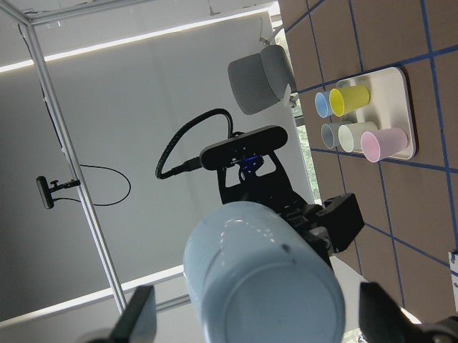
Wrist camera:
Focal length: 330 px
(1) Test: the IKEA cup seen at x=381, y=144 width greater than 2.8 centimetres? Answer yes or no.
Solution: yes
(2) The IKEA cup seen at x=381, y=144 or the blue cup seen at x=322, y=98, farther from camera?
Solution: Farther: the blue cup
